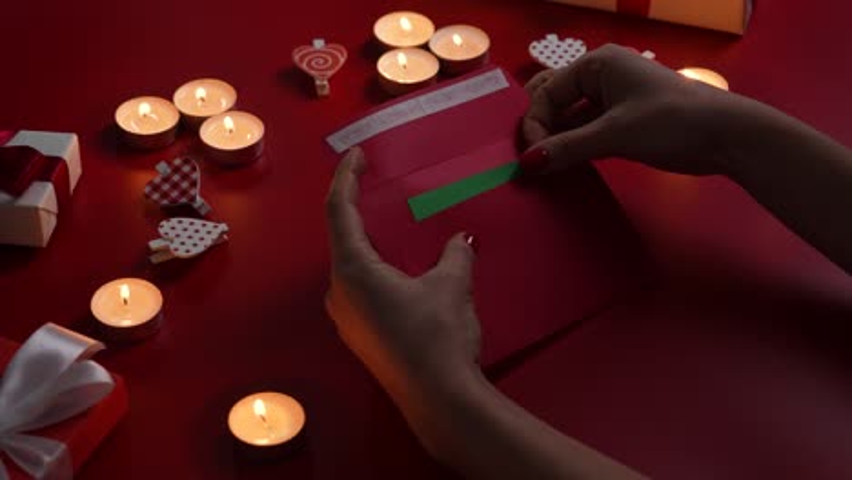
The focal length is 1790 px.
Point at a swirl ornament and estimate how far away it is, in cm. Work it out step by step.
Pixel: (321, 62)
Endpoints: (314, 40), (326, 95)
Size in pixels = √((326 − 314)² + (95 − 40)²) = 56 px
Real size ≈ 3.4 cm
Depth = focal length × real size ÷ size in pixels = 1790 × 3.4 ÷ 56 = 108.7 cm
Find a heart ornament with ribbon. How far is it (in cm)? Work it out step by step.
Pixel: (186, 239)
Endpoints: (148, 246), (226, 228)
Size in pixels = √((226 − 148)² + (246 − 228)²) = 80 px
Real size ≈ 4.3 cm
Depth = focal length × real size ÷ size in pixels = 1790 × 4.3 ÷ 80 = 96.2 cm
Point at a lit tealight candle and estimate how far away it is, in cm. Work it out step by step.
Pixel: (266, 419)
Endpoints: (228, 422), (304, 417)
Size in pixels = √((304 − 228)² + (422 − 417)²) = 76 px
Real size ≈ 3.7 cm
Depth = focal length × real size ÷ size in pixels = 1790 × 3.7 ÷ 76 = 87.1 cm
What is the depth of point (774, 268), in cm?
95.0
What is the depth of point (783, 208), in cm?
91.3
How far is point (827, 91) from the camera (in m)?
1.08
